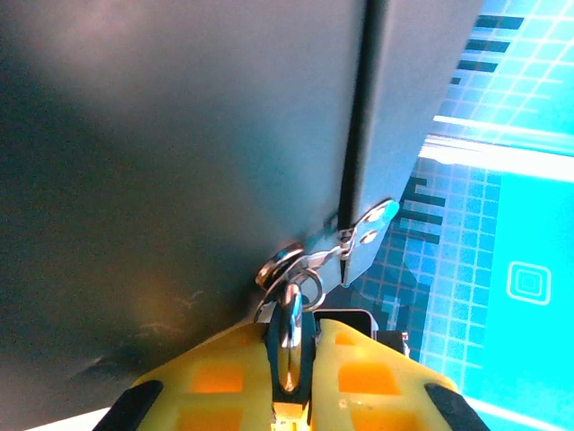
the point at x=415, y=197 vs the point at x=484, y=65 nearer camera	point at x=484, y=65
the point at x=441, y=295 camera depth (mm)	695
depth separation the point at x=295, y=255 to the point at x=561, y=279 (mm)	584
lens-to-point at x=479, y=84 distance (mm)	614
lens-to-point at x=279, y=408 distance (mm)	68
